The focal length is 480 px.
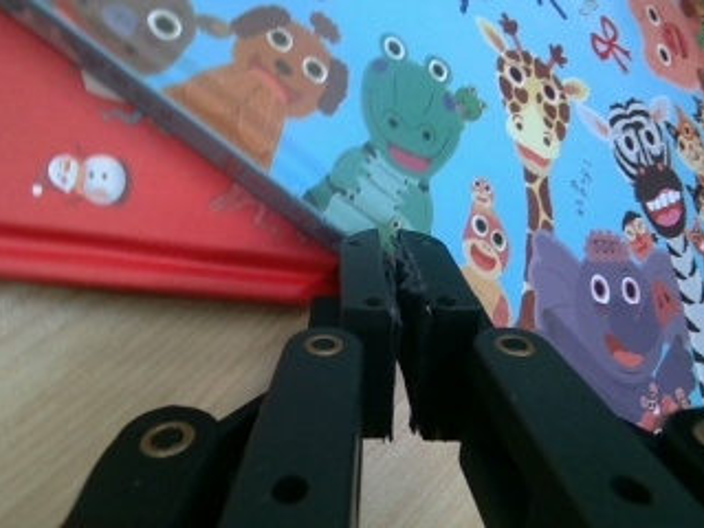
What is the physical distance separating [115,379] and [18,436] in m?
0.018

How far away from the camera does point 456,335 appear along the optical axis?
76 mm

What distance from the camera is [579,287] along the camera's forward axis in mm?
141

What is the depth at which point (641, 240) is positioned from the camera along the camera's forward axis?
162 mm

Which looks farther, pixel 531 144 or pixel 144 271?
pixel 531 144

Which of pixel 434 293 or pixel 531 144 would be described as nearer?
pixel 434 293

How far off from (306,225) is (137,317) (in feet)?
0.134

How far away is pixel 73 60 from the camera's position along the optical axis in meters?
0.092

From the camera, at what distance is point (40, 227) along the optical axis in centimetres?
8.3

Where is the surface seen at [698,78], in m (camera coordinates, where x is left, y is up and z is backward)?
(-0.152, 0.082, -0.212)

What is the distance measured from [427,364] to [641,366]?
103mm

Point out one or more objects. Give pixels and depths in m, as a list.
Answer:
- red book (84,207): 0.088 m

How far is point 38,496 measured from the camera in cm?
8.4

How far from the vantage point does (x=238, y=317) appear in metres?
0.109

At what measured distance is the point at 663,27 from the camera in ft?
0.673

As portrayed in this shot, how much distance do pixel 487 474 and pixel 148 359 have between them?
6.9 cm

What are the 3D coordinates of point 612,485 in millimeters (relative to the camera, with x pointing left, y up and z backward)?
(-27, -23, -49)

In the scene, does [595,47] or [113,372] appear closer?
[113,372]
